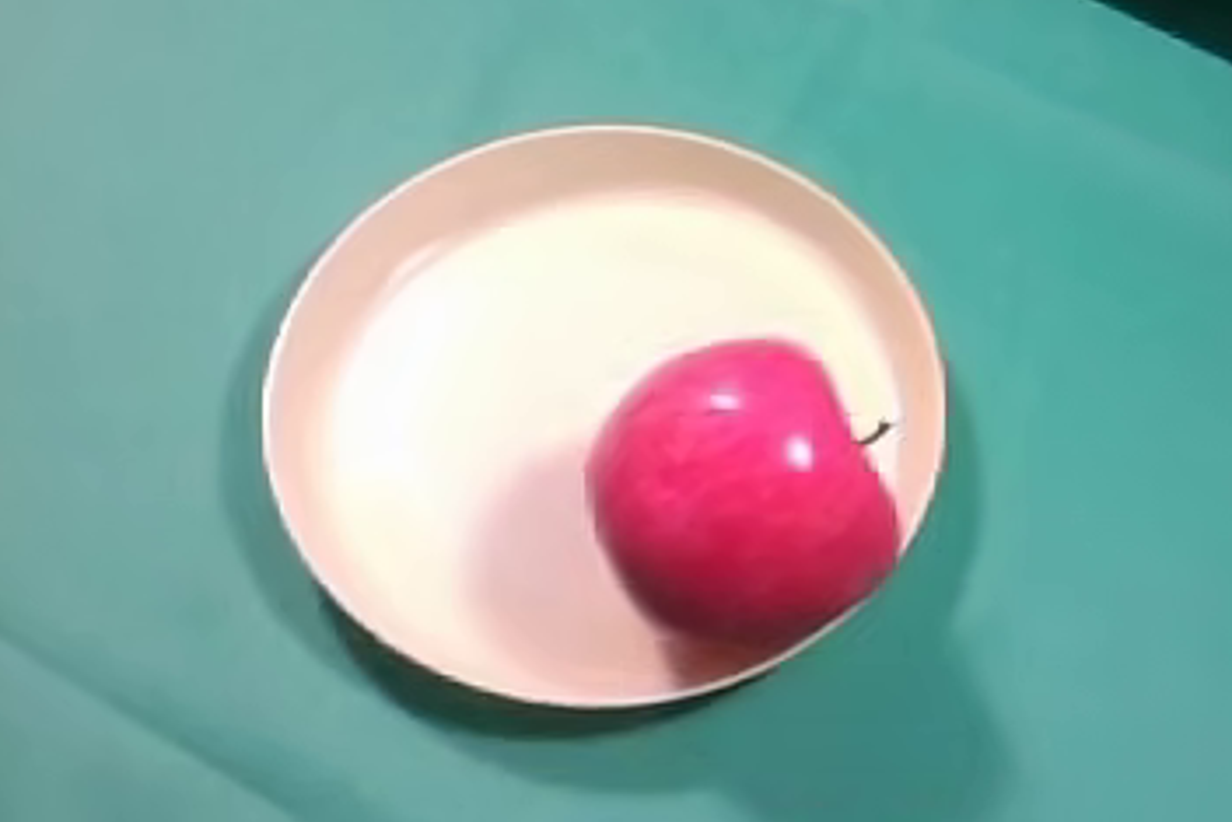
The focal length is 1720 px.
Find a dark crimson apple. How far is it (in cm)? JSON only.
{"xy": [743, 487], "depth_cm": 40.3}
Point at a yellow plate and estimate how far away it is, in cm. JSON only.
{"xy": [421, 334], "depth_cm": 49.5}
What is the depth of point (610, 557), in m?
0.437
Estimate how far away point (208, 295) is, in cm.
50.2
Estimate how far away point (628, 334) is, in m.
0.500
